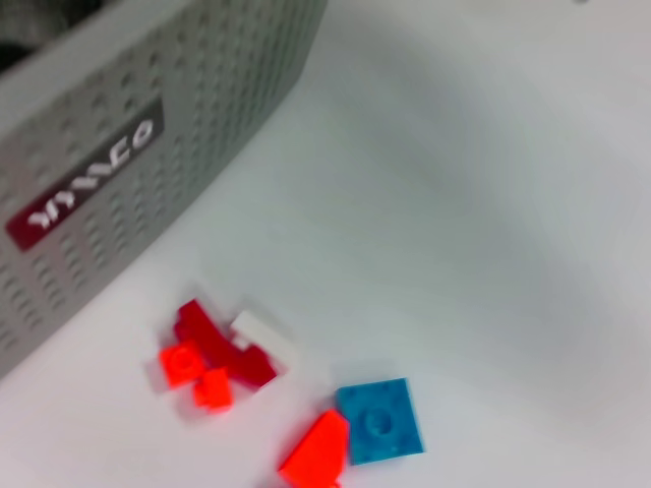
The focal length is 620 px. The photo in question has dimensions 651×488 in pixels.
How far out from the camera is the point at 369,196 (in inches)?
12.41

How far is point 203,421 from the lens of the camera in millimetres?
255

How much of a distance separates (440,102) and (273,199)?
0.394ft

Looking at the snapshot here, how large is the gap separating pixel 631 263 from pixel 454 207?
0.103 meters

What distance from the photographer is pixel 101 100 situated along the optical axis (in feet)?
0.509

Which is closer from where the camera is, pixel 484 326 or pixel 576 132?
pixel 484 326

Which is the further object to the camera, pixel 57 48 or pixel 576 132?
pixel 576 132

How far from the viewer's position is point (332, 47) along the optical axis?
0.350 m

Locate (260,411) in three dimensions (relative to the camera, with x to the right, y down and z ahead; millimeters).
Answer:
(-24, 69, 261)

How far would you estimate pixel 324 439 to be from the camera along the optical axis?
253 millimetres

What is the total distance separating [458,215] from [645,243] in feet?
0.363

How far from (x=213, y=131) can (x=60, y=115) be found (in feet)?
0.318

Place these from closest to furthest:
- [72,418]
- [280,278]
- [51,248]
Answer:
1. [51,248]
2. [72,418]
3. [280,278]

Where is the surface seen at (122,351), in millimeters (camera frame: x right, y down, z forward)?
(-81, 43, 258)

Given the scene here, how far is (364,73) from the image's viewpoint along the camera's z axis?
348 millimetres

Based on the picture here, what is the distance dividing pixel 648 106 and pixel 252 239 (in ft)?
0.890

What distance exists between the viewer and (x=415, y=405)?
0.277 m

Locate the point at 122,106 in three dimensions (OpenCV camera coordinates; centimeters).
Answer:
(-5.2, -3.8, 16.5)

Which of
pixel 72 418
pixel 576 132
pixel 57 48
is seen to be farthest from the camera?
pixel 576 132

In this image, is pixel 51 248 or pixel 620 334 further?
pixel 620 334

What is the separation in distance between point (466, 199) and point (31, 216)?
22.6 centimetres

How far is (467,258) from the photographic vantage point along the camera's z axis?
1.030ft

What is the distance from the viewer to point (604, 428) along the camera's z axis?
29.3cm
